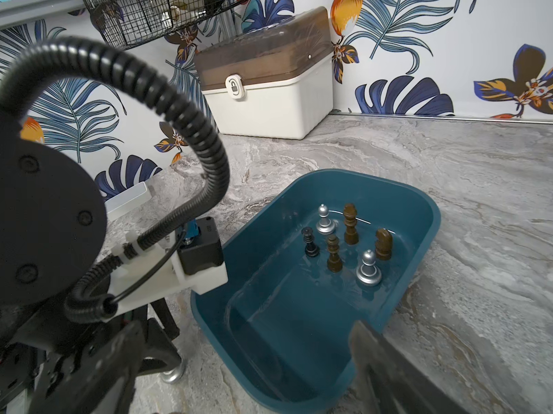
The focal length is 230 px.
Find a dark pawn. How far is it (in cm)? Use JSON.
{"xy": [308, 237], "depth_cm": 28.4}
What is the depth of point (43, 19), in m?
0.48
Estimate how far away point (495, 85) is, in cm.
40.2
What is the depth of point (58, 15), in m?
0.50
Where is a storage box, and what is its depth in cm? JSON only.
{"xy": [264, 72], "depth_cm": 49.9}
